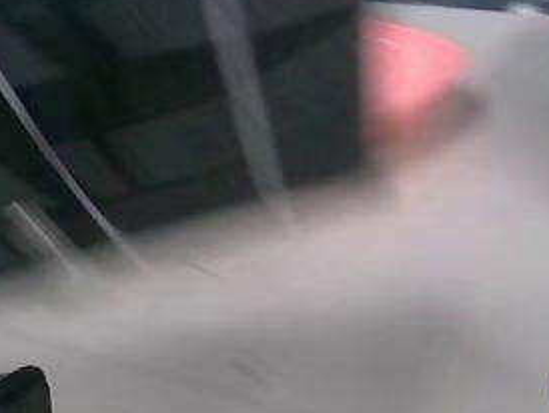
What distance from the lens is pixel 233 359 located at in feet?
0.875

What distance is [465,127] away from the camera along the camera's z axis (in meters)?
0.412

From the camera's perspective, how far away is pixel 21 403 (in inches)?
3.38

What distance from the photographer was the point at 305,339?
0.905ft
